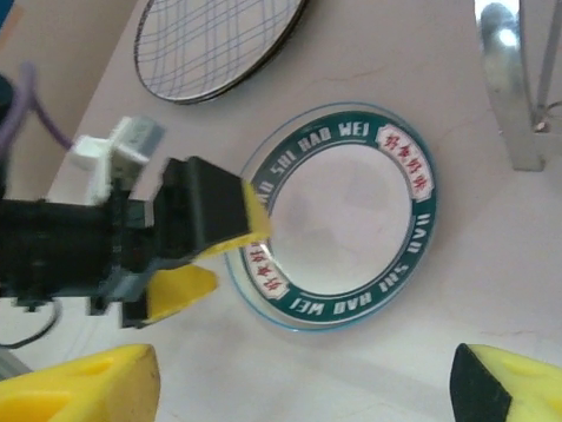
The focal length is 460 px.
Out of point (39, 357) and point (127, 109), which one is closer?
point (39, 357)

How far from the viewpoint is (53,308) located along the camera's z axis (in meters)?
0.579

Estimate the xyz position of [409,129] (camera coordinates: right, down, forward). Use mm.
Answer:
(106, -67, 375)

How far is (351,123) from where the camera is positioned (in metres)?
0.413

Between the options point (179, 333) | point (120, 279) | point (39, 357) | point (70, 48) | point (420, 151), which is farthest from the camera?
point (70, 48)

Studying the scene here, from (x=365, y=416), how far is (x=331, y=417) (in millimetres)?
29

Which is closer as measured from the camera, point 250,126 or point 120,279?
point 120,279

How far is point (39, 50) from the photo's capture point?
27.74 inches

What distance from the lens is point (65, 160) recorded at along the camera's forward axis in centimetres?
69.7

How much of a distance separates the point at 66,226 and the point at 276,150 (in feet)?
0.727

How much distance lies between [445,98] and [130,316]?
0.307 m

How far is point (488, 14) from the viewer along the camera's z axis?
217 millimetres

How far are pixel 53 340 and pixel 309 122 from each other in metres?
0.413

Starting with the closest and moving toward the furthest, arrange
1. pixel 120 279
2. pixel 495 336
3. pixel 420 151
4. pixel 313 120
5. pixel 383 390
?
1. pixel 120 279
2. pixel 495 336
3. pixel 383 390
4. pixel 420 151
5. pixel 313 120

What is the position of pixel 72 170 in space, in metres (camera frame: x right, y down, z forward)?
(-0.301, -0.059, 0.679)

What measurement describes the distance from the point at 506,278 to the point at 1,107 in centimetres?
31.9

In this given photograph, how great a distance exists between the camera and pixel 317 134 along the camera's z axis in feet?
1.403

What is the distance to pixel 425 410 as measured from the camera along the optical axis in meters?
0.320

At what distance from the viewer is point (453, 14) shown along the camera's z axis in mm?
410

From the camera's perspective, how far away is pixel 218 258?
1.541 feet

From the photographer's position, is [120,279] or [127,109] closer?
[120,279]

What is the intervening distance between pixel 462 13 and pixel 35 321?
611 millimetres

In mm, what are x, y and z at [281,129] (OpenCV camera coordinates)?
(0, -85, 478)
